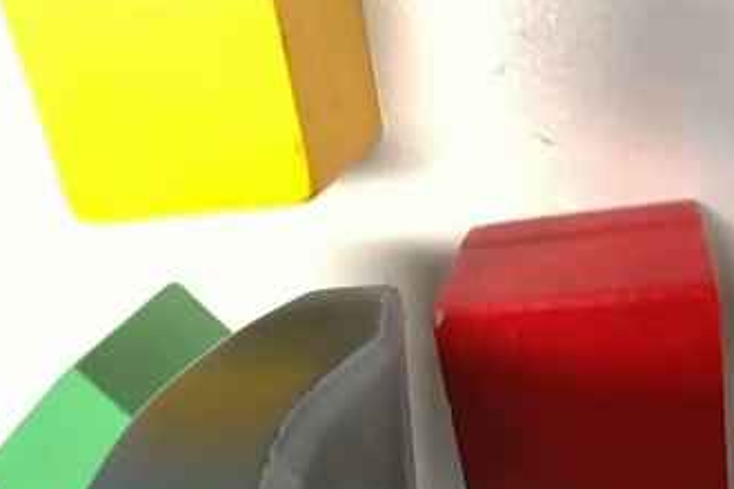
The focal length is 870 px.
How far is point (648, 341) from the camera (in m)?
0.122
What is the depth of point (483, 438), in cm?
13.3
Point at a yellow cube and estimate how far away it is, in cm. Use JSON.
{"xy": [192, 41], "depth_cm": 11.5}
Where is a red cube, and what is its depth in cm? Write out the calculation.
Pixel: (572, 318)
Edges: (443, 373), (721, 360)
Apparent size = sqrt((721 - 443)**2 + (373 - 360)**2) = 278 px
Physical size ~ 3.9 cm
Depth = focal length * physical size / apparent size = 870 * 3.9 / 278 = 12.2 cm
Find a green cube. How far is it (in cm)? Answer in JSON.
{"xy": [45, 463], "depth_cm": 15.9}
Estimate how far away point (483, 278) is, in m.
0.134
